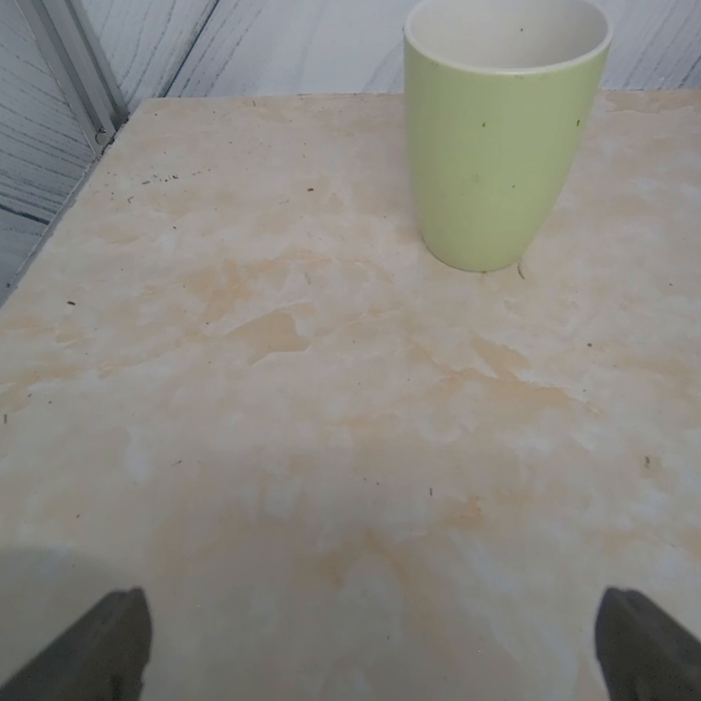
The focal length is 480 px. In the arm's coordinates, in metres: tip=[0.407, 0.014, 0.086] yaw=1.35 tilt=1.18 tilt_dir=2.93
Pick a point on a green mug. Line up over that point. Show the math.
Green mug: at (506, 46)
Spot straight below the gripper: (365, 657)
Gap right in the image ~ 0.070 m
Gap up in the image ~ 0.204 m
Image right, in the arm's axes = (cos(yaw), sin(yaw)) = (cos(1.35), sin(1.35)) = (0.219, 0.976)
Image up, in the arm's axes = (-sin(yaw), cos(yaw)) = (-0.976, 0.219)
Move = gap right * image right + gap up * image up = 0.070 * (0.219, 0.976) + 0.204 * (-0.976, 0.219) = (-0.184, 0.113) m
Target = tip + move = (0.407, 0.014) + (-0.184, 0.113) = (0.223, 0.127) m
Length of the move = sqrt((-0.184)**2 + 0.113**2) = 0.216 m
Lined up before the move (within 0.02 m)? 0.216 >= 0.02, so no
